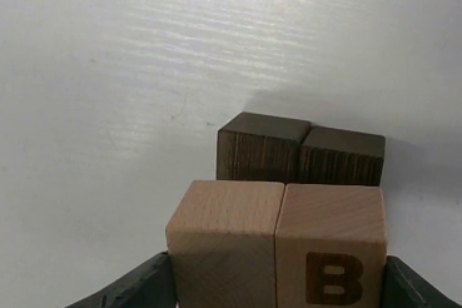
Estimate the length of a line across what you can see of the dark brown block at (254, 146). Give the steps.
Physical size: about 2.9 cm
Edges: (217, 145), (298, 148)
Size in the image = sqrt((298 - 217)^2 + (148 - 145)^2) = 81 px
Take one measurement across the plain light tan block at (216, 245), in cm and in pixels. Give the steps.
Physical size: about 3.1 cm
Edges: (167, 243), (273, 248)
Size in the image = sqrt((273 - 167)^2 + (248 - 243)^2) = 106 px
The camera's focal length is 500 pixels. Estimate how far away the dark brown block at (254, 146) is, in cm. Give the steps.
Distance from the camera = focal length * physical size / size in the image = 500 * 2.9 / 81 = 17.9 cm
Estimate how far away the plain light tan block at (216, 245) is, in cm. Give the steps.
Distance from the camera = focal length * physical size / size in the image = 500 * 3.1 / 106 = 14.6 cm
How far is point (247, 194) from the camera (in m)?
0.151
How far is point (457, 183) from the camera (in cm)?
19.6
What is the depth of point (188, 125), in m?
0.207
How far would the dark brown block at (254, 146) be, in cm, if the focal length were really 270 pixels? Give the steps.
Distance from the camera = focal length * physical size / size in the image = 270 * 2.9 / 81 = 9.7 cm
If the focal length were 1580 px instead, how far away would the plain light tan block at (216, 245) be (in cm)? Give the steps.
Distance from the camera = focal length * physical size / size in the image = 1580 * 3.1 / 106 = 46.2 cm
